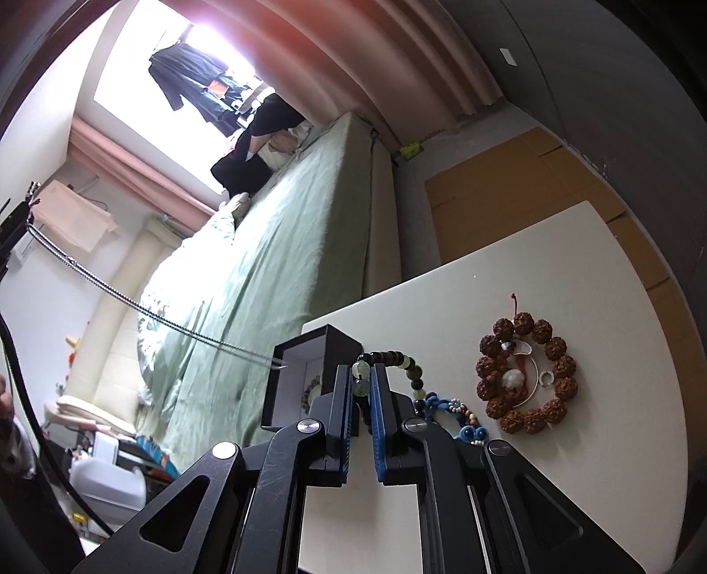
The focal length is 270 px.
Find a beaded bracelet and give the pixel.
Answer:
(398, 360)

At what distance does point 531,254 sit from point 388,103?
4.616 ft

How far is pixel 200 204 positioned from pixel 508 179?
6.897ft

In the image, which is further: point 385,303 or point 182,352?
point 182,352

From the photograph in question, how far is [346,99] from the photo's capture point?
119.5cm

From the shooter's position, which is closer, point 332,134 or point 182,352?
point 182,352

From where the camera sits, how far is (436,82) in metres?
1.027

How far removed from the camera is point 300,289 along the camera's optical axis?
1.714ft

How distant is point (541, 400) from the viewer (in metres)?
0.167

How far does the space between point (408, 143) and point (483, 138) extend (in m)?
0.495

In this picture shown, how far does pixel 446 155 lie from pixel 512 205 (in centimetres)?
59.0

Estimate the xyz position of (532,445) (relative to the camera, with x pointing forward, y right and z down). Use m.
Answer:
(0.153, 0.131, 0.106)

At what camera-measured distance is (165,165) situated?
156.2cm

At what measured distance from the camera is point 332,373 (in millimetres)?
272

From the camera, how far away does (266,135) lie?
1.434 meters

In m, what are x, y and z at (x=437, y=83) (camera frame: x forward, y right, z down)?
(1.029, 0.420, -1.152)

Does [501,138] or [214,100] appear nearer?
[501,138]

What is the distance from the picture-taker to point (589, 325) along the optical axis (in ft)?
0.522
